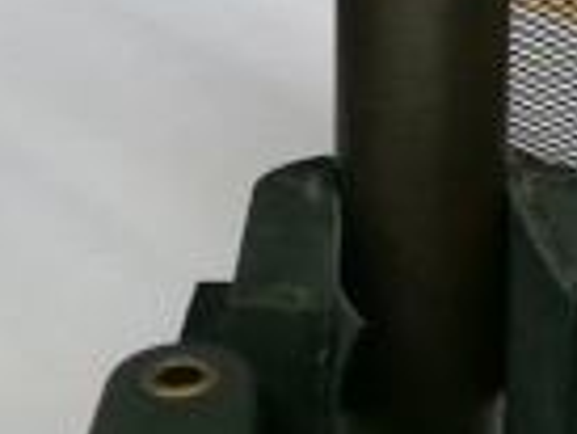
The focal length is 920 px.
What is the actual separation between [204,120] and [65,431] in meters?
0.139

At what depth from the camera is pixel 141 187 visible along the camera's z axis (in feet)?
1.021

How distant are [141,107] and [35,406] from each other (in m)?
0.138

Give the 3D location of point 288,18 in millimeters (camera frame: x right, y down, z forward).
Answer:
(0, -87, 398)

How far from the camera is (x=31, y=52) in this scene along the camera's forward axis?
0.378m

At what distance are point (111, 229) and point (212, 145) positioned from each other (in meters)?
0.053

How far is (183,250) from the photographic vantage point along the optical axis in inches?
11.29

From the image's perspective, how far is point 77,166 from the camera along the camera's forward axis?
1.053 ft

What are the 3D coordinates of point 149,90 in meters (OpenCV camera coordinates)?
(-0.053, -0.049, 0.355)

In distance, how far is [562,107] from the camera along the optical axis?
0.231 metres

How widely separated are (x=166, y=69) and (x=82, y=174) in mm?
71

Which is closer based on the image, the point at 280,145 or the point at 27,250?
the point at 27,250

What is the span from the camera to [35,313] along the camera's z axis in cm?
26.9

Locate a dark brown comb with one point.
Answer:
[419, 56]

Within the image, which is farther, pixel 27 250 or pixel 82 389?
pixel 27 250

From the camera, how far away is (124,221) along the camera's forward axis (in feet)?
0.981

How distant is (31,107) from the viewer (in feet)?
1.142
